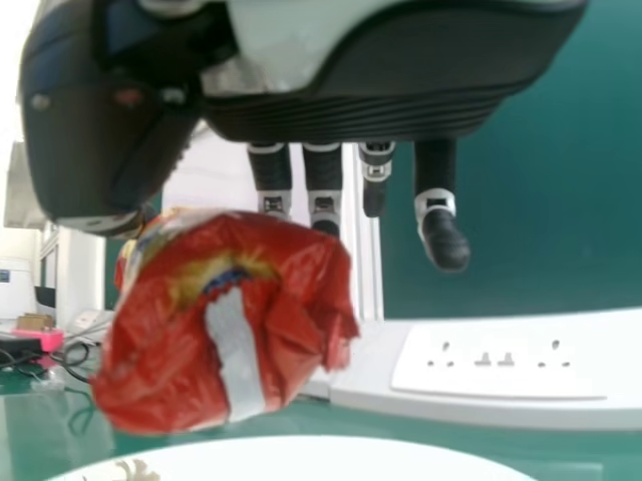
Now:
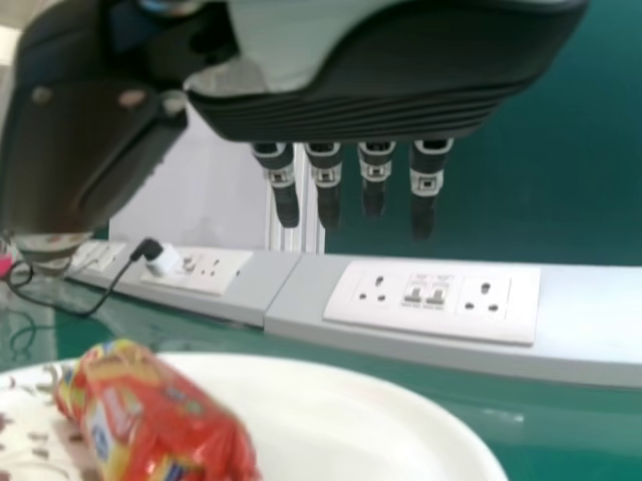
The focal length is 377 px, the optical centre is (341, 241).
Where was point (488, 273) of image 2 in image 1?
[554, 329]
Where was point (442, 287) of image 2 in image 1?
[512, 348]
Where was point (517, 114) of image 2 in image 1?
[565, 161]
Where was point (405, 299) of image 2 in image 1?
[475, 363]
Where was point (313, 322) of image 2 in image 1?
[381, 392]
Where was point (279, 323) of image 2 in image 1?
[346, 394]
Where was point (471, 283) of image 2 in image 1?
[541, 341]
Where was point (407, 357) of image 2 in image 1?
[482, 422]
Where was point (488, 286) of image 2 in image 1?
[557, 342]
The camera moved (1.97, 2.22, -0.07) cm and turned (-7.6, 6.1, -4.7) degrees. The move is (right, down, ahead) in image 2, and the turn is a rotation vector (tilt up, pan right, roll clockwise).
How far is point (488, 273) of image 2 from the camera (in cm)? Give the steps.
In image 1: (554, 329)
Lens distortion: too large to triangulate
Depth by eye ≈ 35.5 cm
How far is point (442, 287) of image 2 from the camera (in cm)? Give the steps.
In image 1: (512, 348)
Lens distortion: too large to triangulate
Depth by eye ≈ 36.2 cm
